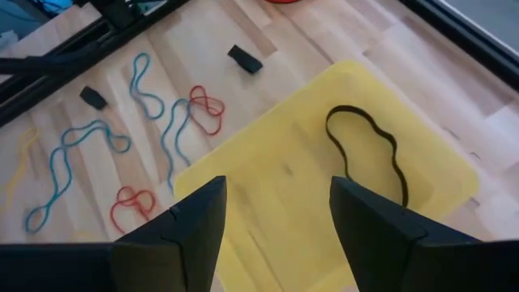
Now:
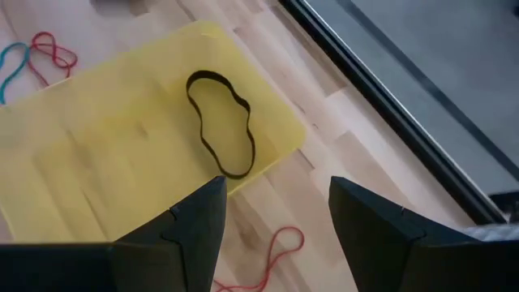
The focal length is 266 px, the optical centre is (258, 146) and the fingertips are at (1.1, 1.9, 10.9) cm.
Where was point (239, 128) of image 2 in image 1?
[382, 160]
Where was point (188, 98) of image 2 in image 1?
[327, 133]
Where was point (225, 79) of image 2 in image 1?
[362, 111]
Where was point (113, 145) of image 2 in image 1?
[264, 184]
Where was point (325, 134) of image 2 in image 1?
[489, 163]
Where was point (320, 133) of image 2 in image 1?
[483, 163]
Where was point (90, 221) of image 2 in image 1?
[255, 256]
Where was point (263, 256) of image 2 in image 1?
out of view
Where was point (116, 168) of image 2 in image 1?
[270, 206]
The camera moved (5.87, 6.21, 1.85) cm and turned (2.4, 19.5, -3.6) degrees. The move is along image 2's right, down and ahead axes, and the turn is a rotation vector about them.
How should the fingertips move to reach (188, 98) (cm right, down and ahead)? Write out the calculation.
Same point in image 1: (327, 133)
Lens distortion: small
Corrected for the turn = (327, 133) rotated by (-2.4, -19.5, 3.6) degrees = (235, 146)
Parallax in y = 146 - 98 = 48 px
Pixels from centre = 146 - 146 = 0 px
Depth = (focal length * move down - pixels from centre * move ahead) / parallax = (266 * 6.21 - 0 * 1.85) / 48 = (1651.86 - 0) / 48 = 1651.86 / 48 = 34.4 cm
Right of the camera = (x - centre x) * depth / focal length = (188 - 258) * 34.4 / 266 = -9.1 cm
Down from the camera = (y - centre y) * depth / focal length = (98 - 146) * 34.4 / 266 = -6.2 cm
Offset = (right, down, depth) - fingertips = (-9.1, -6.2, 34.4) - (1.1, 1.9, 10.9) = (-10.2, -8.1, 23.5) cm
Is that point where the fingertips would close? no
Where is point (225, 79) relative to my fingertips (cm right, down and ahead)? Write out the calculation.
Same point in image 1: (362, 111)
Lens distortion: small
Corrected for the turn = (362, 111) rotated by (-2.4, -19.5, 3.6) degrees = (268, 128)
Parallax in y = 128 - 79 = 49 px
Pixels from centre = 128 - 146 = -18 px
Depth = (focal length * move down - pixels from centre * move ahead) / parallax = (266 * 6.21 - (-18) * 1.85) / 49 = (1651.86 - (-33.3)) / 49 = 1685.16 / 49 = 34.4 cm
Right of the camera: about -4.4 cm
Down from the camera: about -8.6 cm
Offset = (right, down, depth) - fingertips = (-4.4, -8.6, 34.4) - (1.1, 1.9, 10.9) = (-5.5, -10.5, 23.5) cm
Is that point where the fingertips would close? no
